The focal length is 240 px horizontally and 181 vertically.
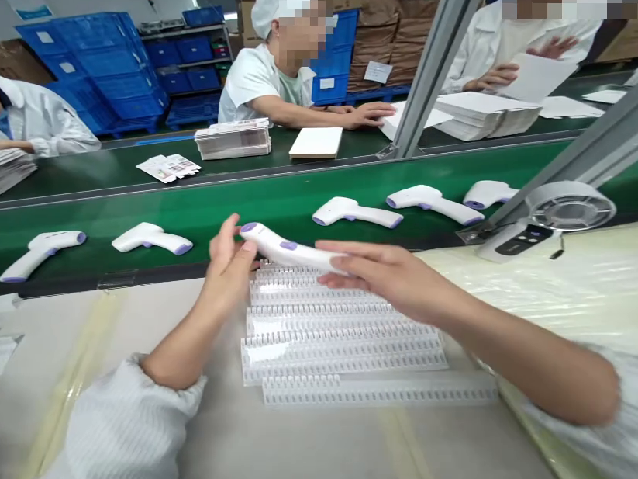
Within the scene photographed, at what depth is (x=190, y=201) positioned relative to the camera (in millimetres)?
525

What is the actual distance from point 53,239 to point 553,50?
150.0 centimetres

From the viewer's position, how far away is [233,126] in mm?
598

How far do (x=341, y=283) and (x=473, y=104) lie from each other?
28.73 inches

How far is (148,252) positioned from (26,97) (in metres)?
0.971

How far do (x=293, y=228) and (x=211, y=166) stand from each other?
13.58 inches

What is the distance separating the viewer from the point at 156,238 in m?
0.409

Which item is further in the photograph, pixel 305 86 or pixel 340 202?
pixel 305 86

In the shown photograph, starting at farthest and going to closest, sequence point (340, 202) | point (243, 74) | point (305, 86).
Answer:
point (305, 86), point (243, 74), point (340, 202)

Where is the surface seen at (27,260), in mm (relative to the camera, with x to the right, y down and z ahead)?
(-541, 53, 360)

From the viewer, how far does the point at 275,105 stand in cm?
72.1

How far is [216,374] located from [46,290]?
35.5 centimetres

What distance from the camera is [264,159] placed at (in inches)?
25.50

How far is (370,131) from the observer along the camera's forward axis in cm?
81.8

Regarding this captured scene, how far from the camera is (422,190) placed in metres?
0.500

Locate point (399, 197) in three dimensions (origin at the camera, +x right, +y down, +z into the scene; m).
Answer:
(0.150, -0.110, 0.497)

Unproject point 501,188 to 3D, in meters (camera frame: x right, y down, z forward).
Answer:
(0.334, -0.129, 0.520)

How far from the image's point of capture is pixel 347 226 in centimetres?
49.3

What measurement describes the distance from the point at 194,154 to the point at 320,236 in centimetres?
53.0

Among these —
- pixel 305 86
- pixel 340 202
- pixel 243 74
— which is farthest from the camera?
pixel 305 86

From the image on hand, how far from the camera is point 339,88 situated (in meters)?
2.453

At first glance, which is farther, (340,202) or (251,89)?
(251,89)
